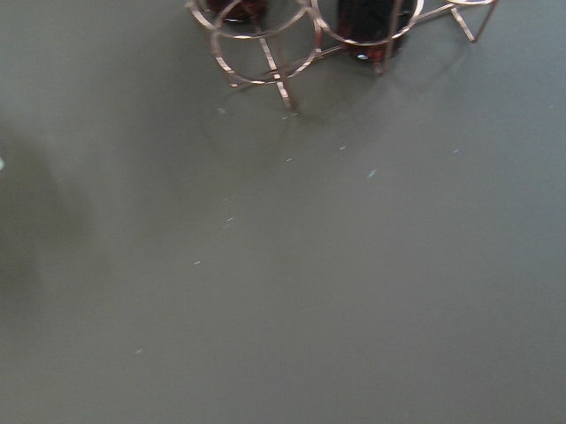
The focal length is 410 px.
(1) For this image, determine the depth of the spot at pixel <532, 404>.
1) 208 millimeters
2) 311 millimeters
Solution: 2) 311 millimeters
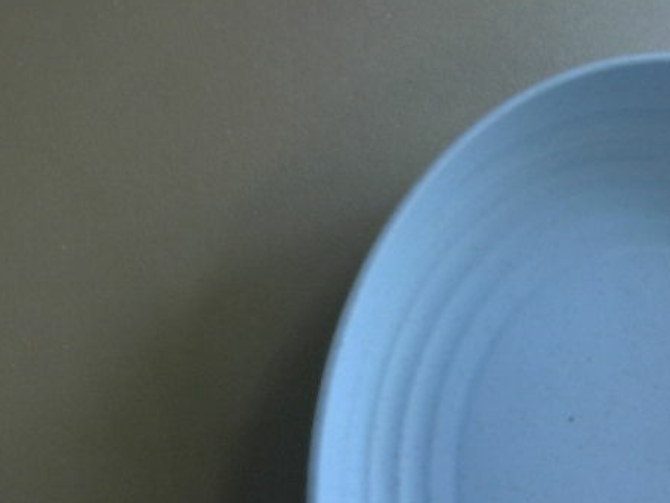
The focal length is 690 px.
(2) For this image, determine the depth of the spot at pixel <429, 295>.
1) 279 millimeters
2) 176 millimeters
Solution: 2) 176 millimeters
